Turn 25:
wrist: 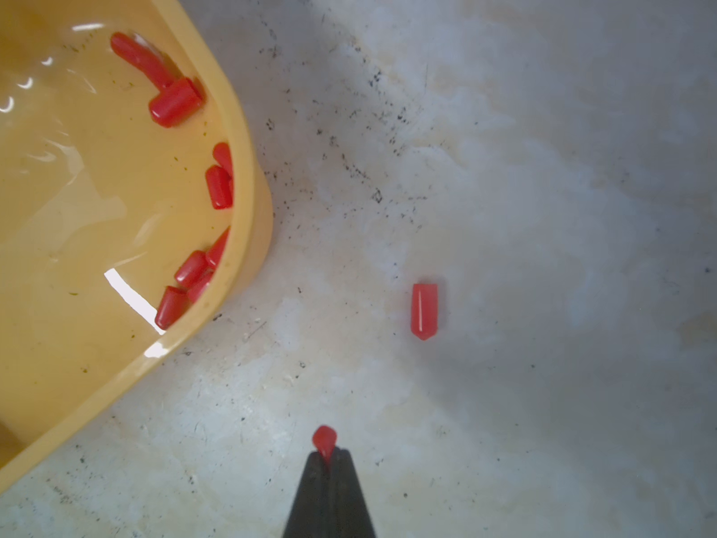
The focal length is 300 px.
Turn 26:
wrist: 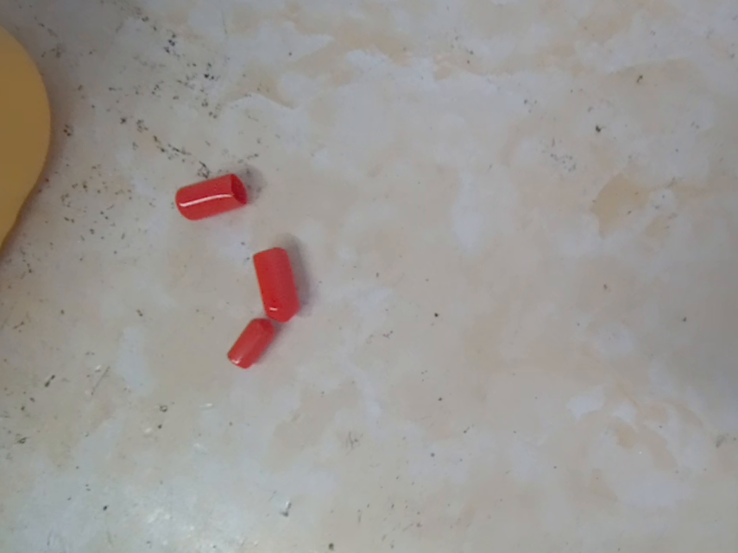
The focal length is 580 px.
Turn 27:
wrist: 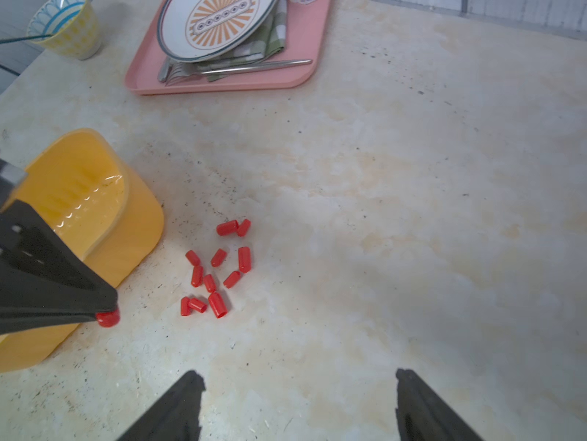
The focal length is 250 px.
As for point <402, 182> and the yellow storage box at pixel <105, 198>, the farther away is the yellow storage box at pixel <105, 198>.
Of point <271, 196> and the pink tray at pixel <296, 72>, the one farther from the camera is the pink tray at pixel <296, 72>.
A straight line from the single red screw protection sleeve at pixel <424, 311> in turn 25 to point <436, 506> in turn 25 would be 0.097 m long.
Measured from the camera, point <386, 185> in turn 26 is 0.221 m away.
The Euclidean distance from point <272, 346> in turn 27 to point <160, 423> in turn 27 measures 0.163 m.
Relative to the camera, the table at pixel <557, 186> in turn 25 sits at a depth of 0.151 m.
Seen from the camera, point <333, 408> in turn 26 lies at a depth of 0.220 m.
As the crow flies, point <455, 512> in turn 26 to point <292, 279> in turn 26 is 0.098 m.
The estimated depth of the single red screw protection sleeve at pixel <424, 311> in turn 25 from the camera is 0.143 m.
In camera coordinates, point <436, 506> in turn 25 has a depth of 0.155 m.
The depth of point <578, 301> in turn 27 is 0.176 m.
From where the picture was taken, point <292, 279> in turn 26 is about 0.227 m away.
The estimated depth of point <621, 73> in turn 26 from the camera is 0.194 m.
